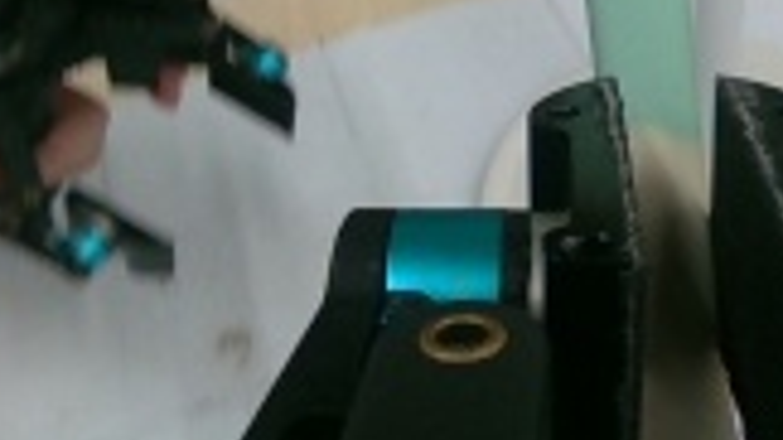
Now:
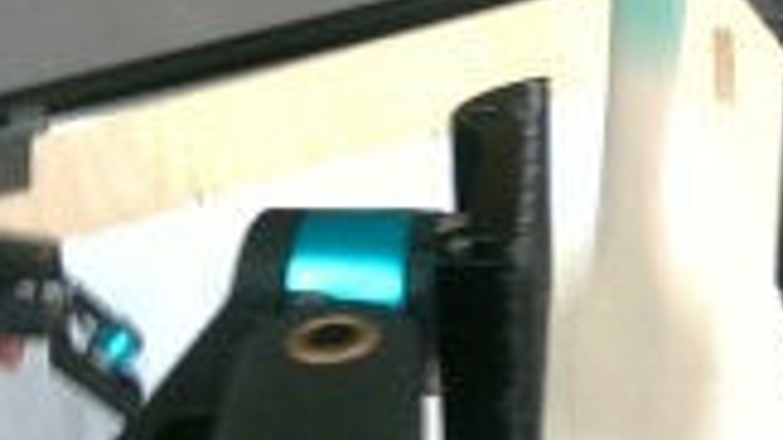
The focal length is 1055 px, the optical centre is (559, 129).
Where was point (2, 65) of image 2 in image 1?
hidden
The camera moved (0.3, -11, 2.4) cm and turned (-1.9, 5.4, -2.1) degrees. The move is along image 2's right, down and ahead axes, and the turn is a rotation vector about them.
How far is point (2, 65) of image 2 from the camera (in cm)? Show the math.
In image 1: hidden, so can't triangulate
Depth by eye ≈ 149.3 cm
